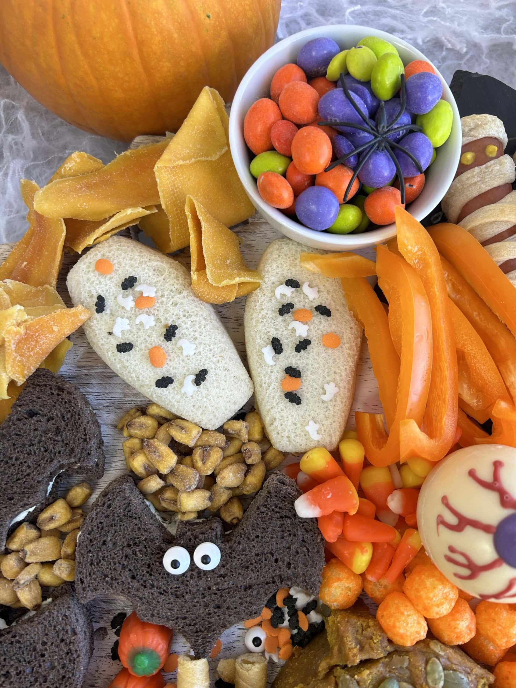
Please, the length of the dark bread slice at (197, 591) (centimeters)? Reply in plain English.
The actual length of the dark bread slice at (197, 591) is close to 8.9 cm.
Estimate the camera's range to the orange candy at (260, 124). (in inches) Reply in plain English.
The range from the camera to the orange candy at (260, 124) is 10.5 in.
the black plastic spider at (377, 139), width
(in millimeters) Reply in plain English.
The width of the black plastic spider at (377, 139) is 33 mm.
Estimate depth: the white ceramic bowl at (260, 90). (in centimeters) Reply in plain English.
The camera sees the white ceramic bowl at (260, 90) at a depth of 28.0 cm.
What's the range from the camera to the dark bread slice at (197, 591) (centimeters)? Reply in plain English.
The range from the camera to the dark bread slice at (197, 591) is 27.5 cm.
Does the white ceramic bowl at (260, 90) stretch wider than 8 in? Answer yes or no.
no
